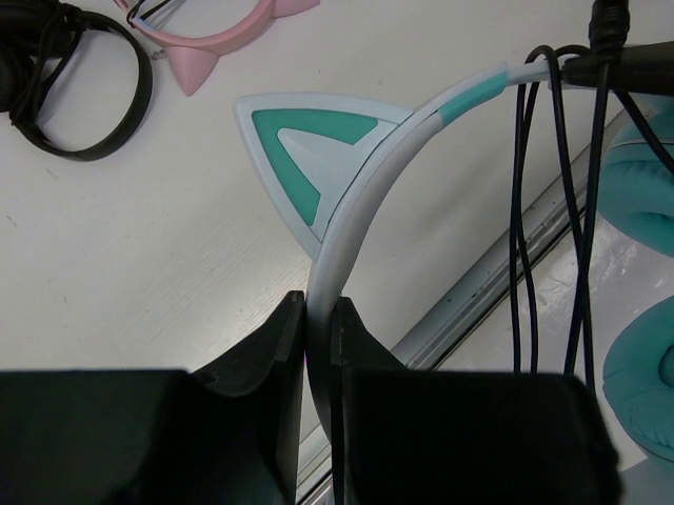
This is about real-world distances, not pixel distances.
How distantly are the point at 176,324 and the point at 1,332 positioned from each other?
183 mm

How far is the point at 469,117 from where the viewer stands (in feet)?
1.37

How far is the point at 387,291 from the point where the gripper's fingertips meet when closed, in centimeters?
26.5

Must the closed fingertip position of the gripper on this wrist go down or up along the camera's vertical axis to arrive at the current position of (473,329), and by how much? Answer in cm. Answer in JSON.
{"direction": "down", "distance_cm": 5.5}

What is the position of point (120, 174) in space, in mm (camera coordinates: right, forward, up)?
(-225, 426, 85)

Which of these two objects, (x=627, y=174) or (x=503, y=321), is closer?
(x=627, y=174)

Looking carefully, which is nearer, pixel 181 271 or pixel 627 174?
pixel 627 174

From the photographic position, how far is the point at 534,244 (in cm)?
40.9

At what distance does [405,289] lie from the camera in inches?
16.06

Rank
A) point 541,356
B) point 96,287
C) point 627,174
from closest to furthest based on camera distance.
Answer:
point 627,174 < point 541,356 < point 96,287

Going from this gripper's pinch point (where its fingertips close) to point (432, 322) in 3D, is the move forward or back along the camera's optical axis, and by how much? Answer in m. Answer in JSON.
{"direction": "forward", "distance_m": 0.259}

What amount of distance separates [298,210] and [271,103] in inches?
1.25

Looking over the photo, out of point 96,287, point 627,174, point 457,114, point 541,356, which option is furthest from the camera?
point 96,287

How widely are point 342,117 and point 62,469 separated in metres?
0.11

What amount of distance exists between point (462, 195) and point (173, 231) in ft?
0.97

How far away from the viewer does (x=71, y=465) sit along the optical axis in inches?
1.17

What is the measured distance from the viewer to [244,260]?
41.5 cm

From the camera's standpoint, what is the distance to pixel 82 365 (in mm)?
414

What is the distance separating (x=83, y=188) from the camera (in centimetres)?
42.7

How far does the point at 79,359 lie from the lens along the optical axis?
41.4 cm

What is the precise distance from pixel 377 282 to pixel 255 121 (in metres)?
0.30

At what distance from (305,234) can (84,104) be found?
431mm

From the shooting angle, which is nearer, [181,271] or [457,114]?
[457,114]

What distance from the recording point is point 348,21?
42.9 cm

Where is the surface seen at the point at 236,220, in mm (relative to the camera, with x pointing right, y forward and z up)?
(-102, 418, 36)

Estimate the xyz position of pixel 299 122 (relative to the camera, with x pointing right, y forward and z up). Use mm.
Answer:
(-11, 119, 39)

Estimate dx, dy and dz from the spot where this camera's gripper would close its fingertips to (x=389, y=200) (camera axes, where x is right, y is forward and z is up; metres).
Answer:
(0.058, 0.265, 0.073)
